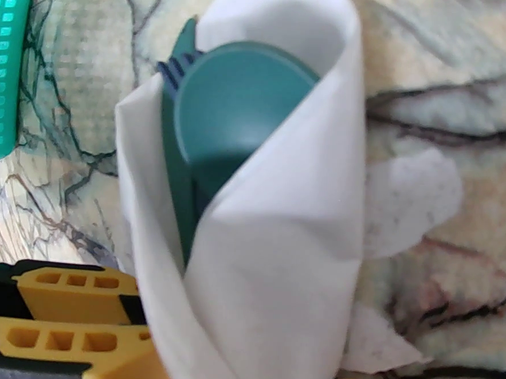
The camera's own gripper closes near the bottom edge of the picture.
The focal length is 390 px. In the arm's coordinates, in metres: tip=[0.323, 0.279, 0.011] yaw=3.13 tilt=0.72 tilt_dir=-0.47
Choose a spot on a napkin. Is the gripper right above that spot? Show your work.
Napkin: at (249, 334)
Going straight down, the gripper lands at: (283, 366)
Error right in the image: about 0.001 m
Error up in the image: about 0.018 m
Image right, in the arm's axes = (cos(yaw), sin(yaw)) = (cos(3.13), sin(3.13)) = (-1.000, 0.012)
Image up, in the arm's axes = (-sin(yaw), cos(yaw)) = (-0.012, -1.000)
Move = error right * image right + error up * image up = 0.001 * (-1.000, 0.012) + 0.018 * (-0.012, -1.000) = (-0.001, -0.018) m
Target = tip + move = (0.323, 0.279) + (-0.001, -0.018) = (0.322, 0.261) m
Length of the move = sqrt((-0.001)^2 + (-0.018)^2) = 0.018 m
Lined up (within 0.02 m)? 0.018 < 0.02, so yes
